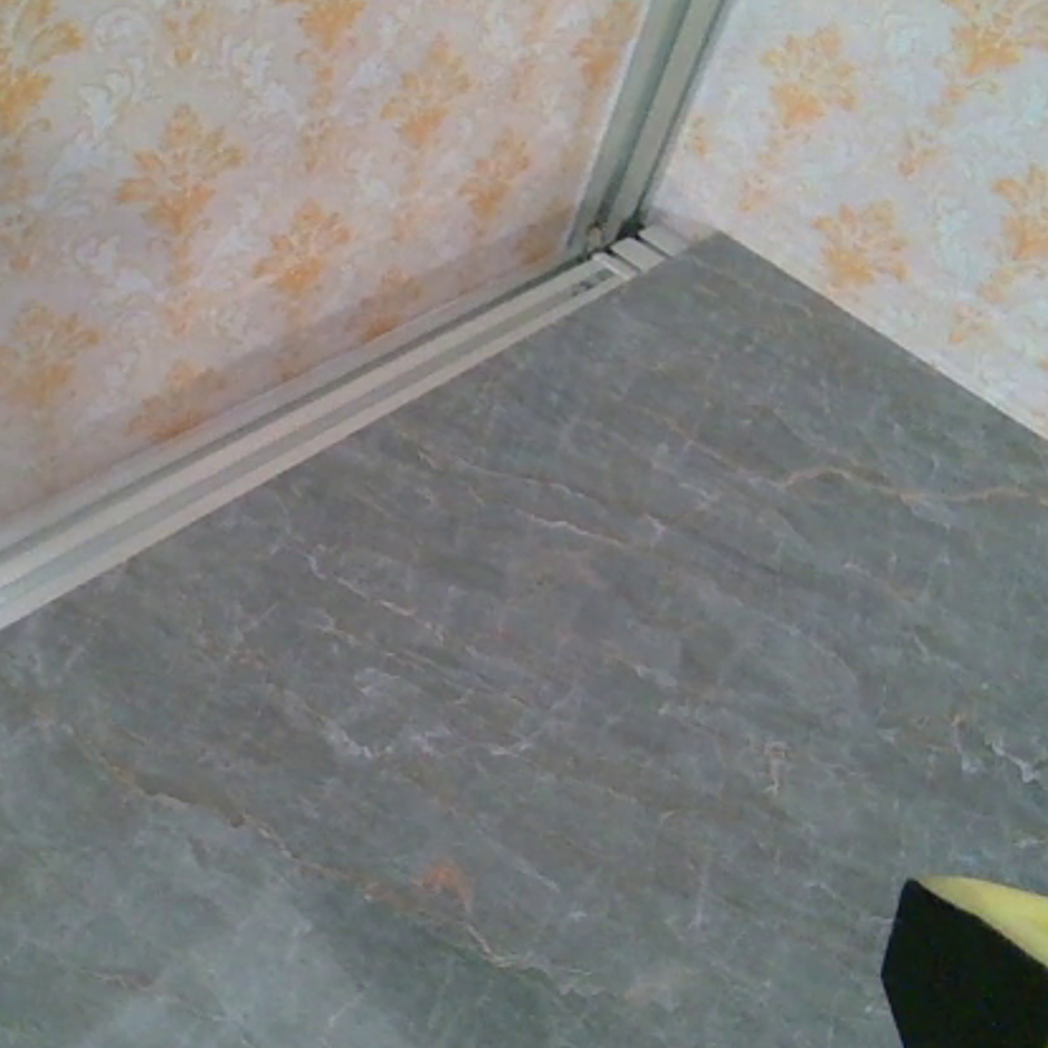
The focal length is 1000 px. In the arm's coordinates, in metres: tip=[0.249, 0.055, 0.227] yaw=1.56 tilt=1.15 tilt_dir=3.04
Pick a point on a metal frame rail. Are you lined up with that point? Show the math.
Metal frame rail: pixel (92, 527)
Spot straight below the gripper: below the image
Gap right in the image ~ -0.081 m
Gap up in the image ~ 0.233 m
Image right, in the arm's axes = (cos(yaw), sin(yaw)) = (cos(1.56), sin(1.56)) = (0.011, 1.000)
Image up, in the arm's axes = (-sin(yaw), cos(yaw)) = (-1.000, 0.011)
Move = gap right * image right + gap up * image up = -0.081 * (0.011, 1.000) + 0.233 * (-1.000, 0.011) = (-0.234, -0.078) m
Goal = tip + move = (0.249, 0.055) + (-0.234, -0.078) = (0.015, -0.023) m
Distance to move = sqrt((-0.234)**2 + (-0.078)**2) = 0.247 m
Lined up (within 0.02 m)? 0.247 >= 0.02, so no
